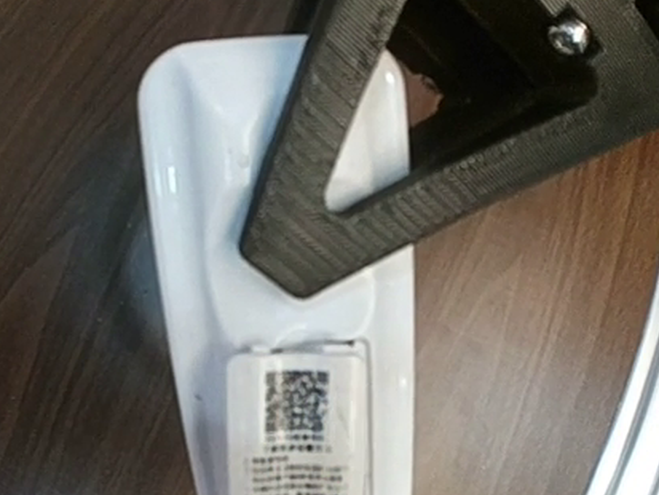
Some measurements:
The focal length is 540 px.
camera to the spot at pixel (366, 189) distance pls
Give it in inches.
3.5 inches
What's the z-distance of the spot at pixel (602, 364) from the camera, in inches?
9.5 inches
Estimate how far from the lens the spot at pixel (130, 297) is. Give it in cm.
21.3 centimeters
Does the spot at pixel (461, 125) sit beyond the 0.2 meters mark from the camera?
no
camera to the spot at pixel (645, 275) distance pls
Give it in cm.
25.6 centimeters
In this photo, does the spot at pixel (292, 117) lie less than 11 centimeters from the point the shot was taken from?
yes
